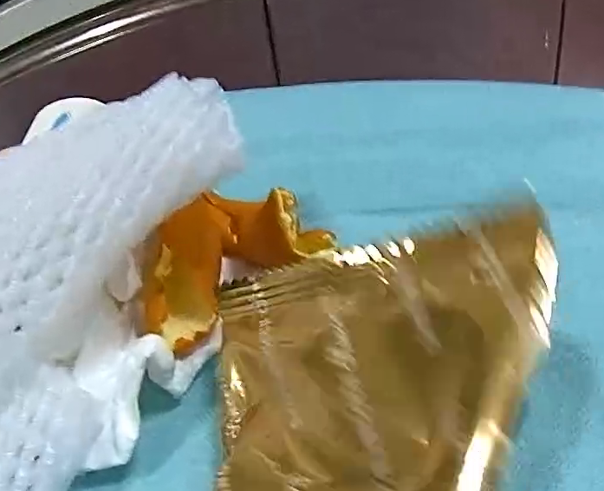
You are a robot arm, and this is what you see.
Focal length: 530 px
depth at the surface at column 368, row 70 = 0.577 m
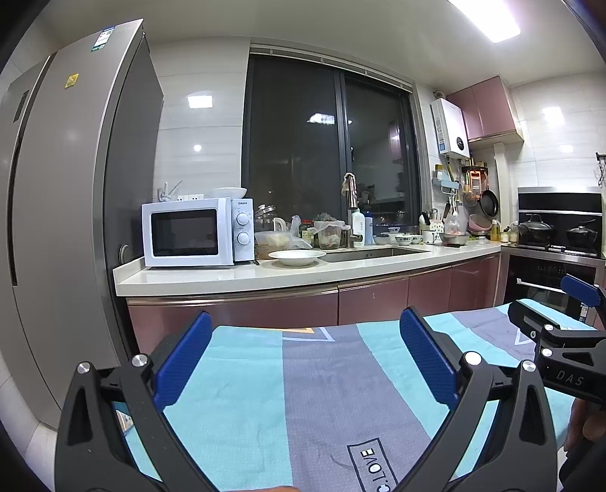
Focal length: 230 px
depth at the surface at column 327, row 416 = 0.244 m
